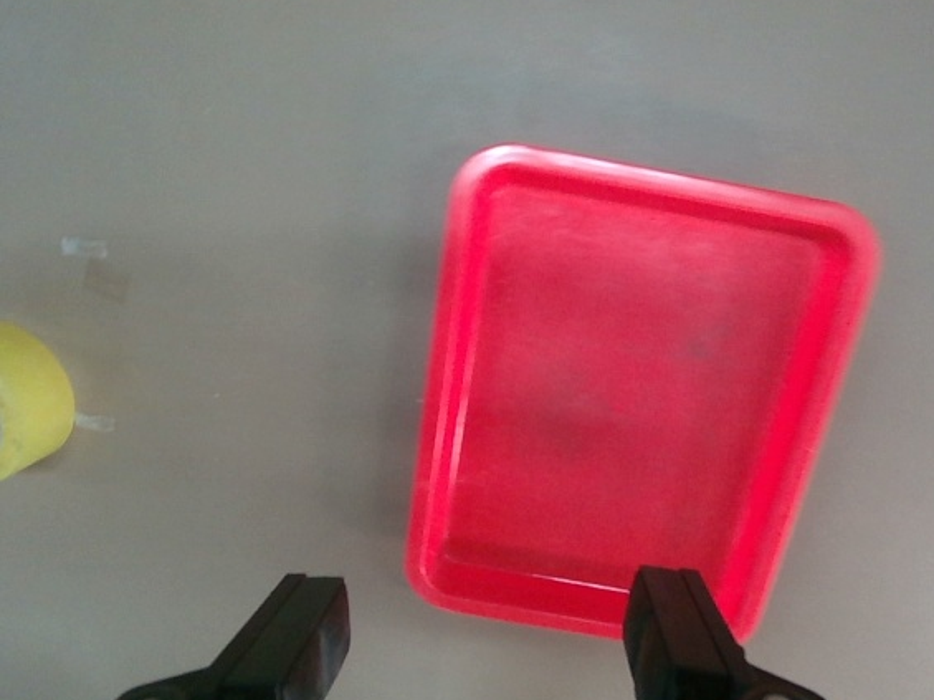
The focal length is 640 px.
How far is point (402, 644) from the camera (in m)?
0.526
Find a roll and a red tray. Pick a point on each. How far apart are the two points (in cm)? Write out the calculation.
Roll: pixel (30, 396), depth ≈ 44.1 cm
Red tray: pixel (643, 379), depth ≈ 44.6 cm
Gap in the image plane ≈ 42.7 cm
Depth gap = 44.6 - 44.1 = 0.5 cm
Total distance = √(gap in the image plane² + depth gap²) = √(42.7² + 0.5²) = 42.7 cm
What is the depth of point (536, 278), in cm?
42.9
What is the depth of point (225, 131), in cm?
41.3
